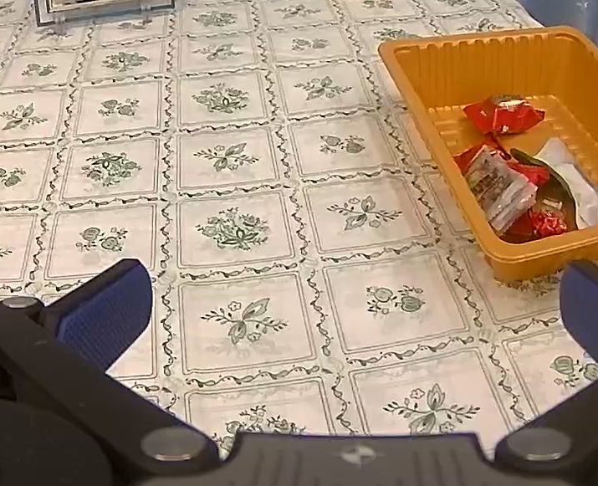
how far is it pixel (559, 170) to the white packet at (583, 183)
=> 0.025 m.
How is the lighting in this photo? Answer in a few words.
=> Bright enough to see clearly
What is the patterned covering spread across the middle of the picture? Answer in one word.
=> Tablecloth
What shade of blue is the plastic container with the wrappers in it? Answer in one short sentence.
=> The container isn't blue; it is yellow-orange.
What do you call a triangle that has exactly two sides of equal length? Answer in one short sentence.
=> It is called an isosceles triangle.
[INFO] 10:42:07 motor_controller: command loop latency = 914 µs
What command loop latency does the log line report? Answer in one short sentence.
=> The log reports a command loop latency of 914 µs.
